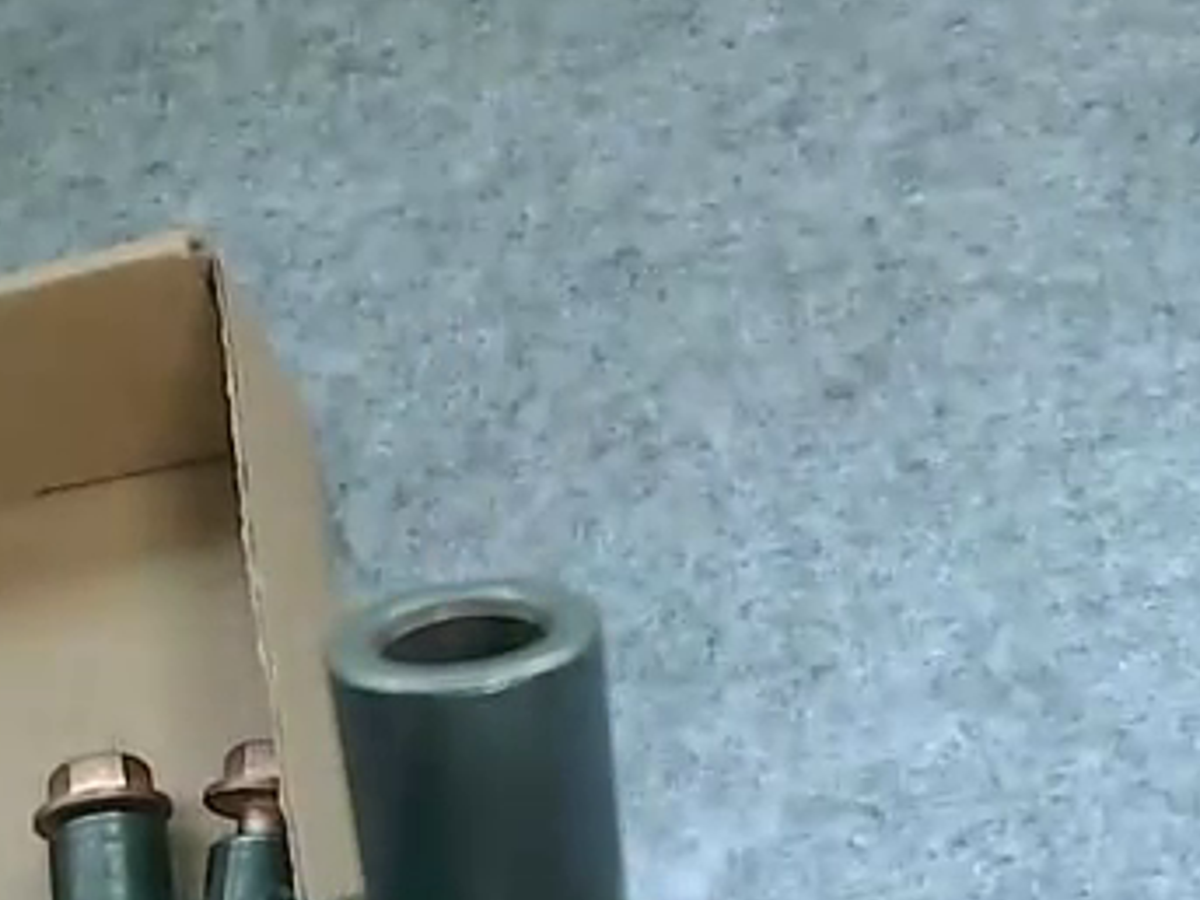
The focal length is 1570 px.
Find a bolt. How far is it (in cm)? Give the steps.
Position in the image: (246, 793)
Edge pixels: (243, 744), (243, 831)
Size in pixels = 831 − 744 = 87 px
True size ≈ 1.3 cm
Distance from the camera = focal length × true size ÷ size in pixels = 1570 × 1.3 ÷ 87 = 23.5 cm
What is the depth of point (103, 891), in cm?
22.8
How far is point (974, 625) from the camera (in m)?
0.24
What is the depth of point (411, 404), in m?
0.28
